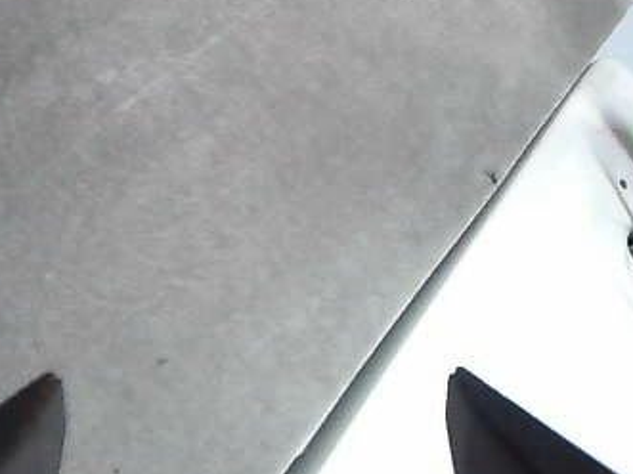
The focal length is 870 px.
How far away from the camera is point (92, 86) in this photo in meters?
0.328

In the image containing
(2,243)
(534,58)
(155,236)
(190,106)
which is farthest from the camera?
(534,58)

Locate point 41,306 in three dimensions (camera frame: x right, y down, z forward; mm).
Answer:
(-95, 24, 296)

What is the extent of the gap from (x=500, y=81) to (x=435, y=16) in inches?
2.00

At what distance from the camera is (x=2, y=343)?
285 mm

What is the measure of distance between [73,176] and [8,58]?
0.164 ft

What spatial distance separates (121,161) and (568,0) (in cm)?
32.2

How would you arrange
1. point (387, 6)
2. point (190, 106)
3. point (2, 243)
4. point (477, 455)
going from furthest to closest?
1. point (387, 6)
2. point (190, 106)
3. point (2, 243)
4. point (477, 455)

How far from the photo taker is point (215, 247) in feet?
1.121

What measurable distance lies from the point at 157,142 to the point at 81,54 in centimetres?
4.5

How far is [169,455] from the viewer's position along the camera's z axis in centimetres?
30.9

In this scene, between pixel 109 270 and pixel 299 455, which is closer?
pixel 109 270

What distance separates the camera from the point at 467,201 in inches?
16.93

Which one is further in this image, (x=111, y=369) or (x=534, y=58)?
(x=534, y=58)

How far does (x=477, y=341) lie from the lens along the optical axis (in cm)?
40.6

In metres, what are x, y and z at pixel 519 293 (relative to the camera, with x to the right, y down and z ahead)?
(0.098, 0.027, 0.431)

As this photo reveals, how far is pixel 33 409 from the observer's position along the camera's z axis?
106mm

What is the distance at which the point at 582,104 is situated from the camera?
50.2cm

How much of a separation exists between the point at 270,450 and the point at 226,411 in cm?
2.3

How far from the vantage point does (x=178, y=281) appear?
0.328 metres

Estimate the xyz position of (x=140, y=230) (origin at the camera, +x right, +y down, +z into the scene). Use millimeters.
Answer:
(-66, -2, 325)

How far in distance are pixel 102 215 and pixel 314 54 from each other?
137 mm

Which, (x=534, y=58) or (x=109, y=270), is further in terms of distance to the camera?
(x=534, y=58)
